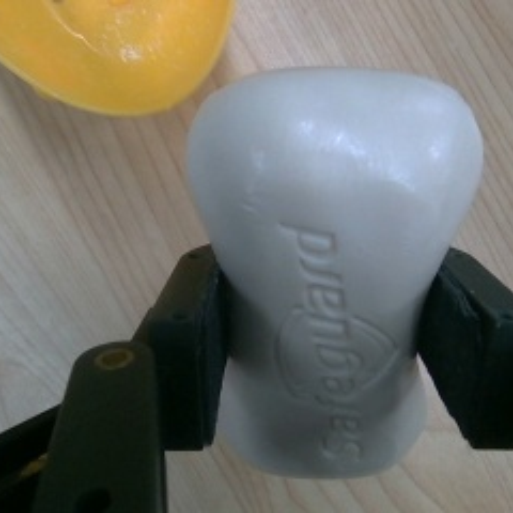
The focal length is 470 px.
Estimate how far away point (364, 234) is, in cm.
7.6
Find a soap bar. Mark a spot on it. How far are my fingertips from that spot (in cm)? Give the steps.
Where the fingertips would meet: at (322, 283), depth ≈ 11.2 cm
Soap bar: at (334, 150), depth ≈ 7.3 cm
Forward = object depth − fingertip depth = 7.3 − 11.2 = -3.9 cm
Right of the fingertips ≈ -0.1 cm
Down from the fingertips ≈ -2.3 cm
Straight-line distance = √(forward² + right² + down²) = √((-3.9)² + (-0.1)² + (-2.3)²) = 4.5 cm
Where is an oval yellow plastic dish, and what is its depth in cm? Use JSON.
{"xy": [105, 73], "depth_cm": 11.3}
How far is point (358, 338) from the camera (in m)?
0.084
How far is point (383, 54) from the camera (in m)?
0.164
